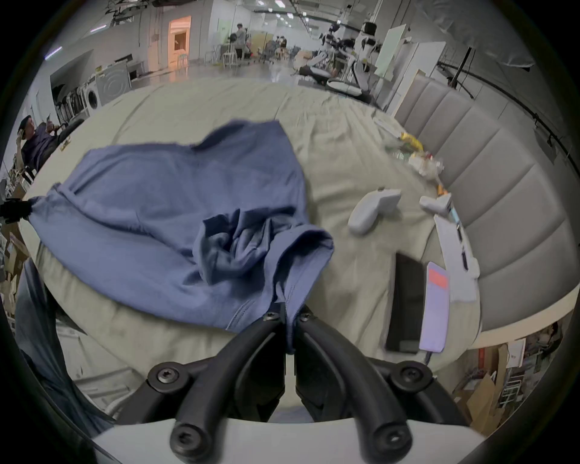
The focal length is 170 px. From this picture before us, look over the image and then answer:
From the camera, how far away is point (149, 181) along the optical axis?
221mm

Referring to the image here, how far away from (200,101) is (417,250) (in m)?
0.734

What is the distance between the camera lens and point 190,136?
303 mm

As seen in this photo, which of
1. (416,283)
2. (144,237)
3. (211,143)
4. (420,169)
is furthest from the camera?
(420,169)

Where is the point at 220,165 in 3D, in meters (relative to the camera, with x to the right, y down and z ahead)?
(-0.118, -0.111, 0.259)

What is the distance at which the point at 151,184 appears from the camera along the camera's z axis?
21.9 cm

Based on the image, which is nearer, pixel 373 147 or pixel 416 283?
pixel 416 283

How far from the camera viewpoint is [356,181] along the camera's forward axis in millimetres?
320

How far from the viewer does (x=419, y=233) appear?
0.942 ft

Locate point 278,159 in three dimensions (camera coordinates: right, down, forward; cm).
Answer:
(-2.2, -13.4, 29.6)

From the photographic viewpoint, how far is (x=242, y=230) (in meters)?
0.188

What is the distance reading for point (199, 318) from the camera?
0.453ft

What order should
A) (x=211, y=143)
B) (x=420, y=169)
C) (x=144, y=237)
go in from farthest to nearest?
(x=420, y=169) → (x=211, y=143) → (x=144, y=237)

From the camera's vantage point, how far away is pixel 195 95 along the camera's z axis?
0.449 m

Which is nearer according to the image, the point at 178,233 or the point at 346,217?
the point at 178,233

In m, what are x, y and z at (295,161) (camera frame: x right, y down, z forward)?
(0.010, -0.131, 0.298)

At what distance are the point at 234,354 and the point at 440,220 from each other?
0.488 meters

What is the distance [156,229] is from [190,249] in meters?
0.064

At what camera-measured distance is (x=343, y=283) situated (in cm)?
21.1

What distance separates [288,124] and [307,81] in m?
3.053

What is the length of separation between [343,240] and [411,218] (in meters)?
0.194

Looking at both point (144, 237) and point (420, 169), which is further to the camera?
point (420, 169)

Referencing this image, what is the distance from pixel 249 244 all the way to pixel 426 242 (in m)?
0.340
